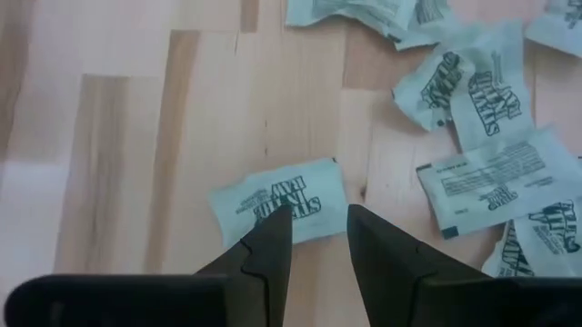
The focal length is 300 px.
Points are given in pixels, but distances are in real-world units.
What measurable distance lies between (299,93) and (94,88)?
102mm

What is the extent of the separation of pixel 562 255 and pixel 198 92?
17.5 cm

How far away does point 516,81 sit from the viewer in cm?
12.9

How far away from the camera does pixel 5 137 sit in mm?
144

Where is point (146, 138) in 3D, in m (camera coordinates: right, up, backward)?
(-0.069, 0.013, -0.140)

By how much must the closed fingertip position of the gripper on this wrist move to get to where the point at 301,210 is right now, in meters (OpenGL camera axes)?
(-0.006, -0.001, -0.023)

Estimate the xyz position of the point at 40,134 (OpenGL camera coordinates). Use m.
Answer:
(-0.124, 0.015, -0.143)

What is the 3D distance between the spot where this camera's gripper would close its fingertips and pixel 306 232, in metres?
0.03

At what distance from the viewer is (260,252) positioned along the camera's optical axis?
0.07 metres

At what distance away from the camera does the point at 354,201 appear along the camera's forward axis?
0.431 ft

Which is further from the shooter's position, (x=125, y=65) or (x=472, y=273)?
(x=125, y=65)

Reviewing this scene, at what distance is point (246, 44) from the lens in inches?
5.60

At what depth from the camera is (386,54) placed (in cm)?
13.8

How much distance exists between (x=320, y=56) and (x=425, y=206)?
0.275ft

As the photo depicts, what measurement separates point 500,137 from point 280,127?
9.7 centimetres

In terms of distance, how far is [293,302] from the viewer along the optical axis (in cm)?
12.8

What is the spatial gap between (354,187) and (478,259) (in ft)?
0.20

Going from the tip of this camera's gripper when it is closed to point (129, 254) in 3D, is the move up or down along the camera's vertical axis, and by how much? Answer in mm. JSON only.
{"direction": "down", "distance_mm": 22}

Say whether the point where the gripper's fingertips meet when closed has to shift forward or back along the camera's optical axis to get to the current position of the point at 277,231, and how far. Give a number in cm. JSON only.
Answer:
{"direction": "back", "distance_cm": 2.8}

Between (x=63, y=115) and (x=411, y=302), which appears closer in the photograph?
(x=411, y=302)

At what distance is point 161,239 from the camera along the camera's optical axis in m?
0.13

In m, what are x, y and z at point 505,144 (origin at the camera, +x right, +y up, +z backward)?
(0.093, 0.009, -0.127)

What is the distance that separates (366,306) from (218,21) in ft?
0.46

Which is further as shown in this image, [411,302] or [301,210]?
[301,210]

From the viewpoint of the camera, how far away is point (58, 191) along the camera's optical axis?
13.9 centimetres
